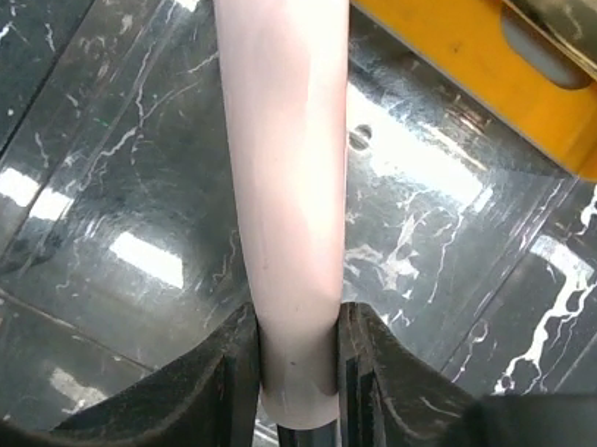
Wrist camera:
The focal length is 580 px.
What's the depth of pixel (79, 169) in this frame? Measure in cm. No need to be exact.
26 cm
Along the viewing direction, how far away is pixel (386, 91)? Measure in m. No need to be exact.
0.28 m
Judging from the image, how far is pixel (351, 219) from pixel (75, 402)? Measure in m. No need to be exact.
0.16 m
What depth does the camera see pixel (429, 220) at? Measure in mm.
289 mm
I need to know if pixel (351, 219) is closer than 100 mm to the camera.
no
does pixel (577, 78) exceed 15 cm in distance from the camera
yes
